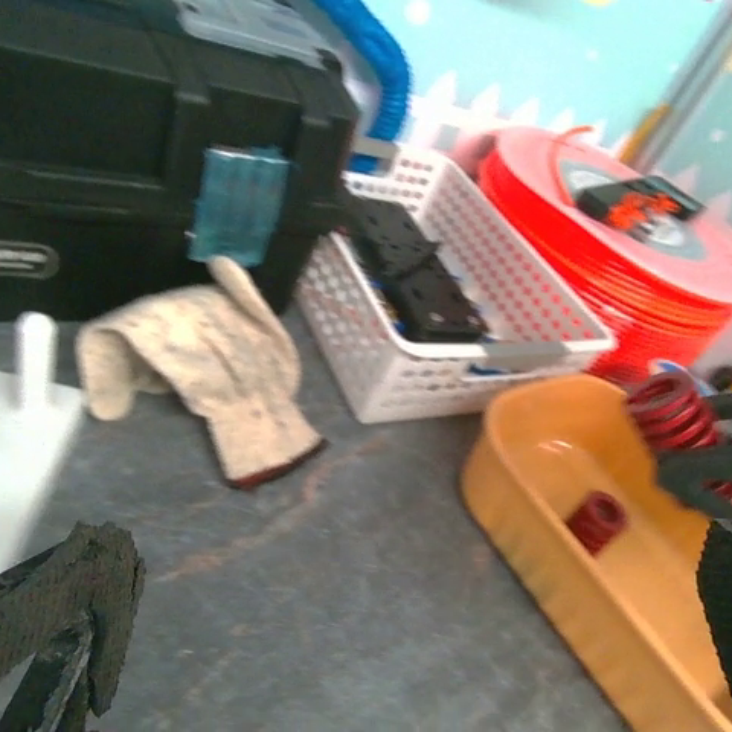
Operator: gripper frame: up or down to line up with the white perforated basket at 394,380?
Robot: Down.
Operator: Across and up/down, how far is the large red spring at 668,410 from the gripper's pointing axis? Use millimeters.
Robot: Right by 94 mm, down by 42 mm.
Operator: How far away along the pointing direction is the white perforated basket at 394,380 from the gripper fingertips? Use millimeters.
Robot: Around 264 mm.
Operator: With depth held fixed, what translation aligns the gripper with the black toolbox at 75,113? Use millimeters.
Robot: Left by 169 mm, up by 62 mm.
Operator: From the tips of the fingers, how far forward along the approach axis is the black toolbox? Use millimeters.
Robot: Around 233 mm.
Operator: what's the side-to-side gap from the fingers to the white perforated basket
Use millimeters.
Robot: Left by 21 mm.
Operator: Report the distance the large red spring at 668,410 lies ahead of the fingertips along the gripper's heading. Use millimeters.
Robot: Around 133 mm.
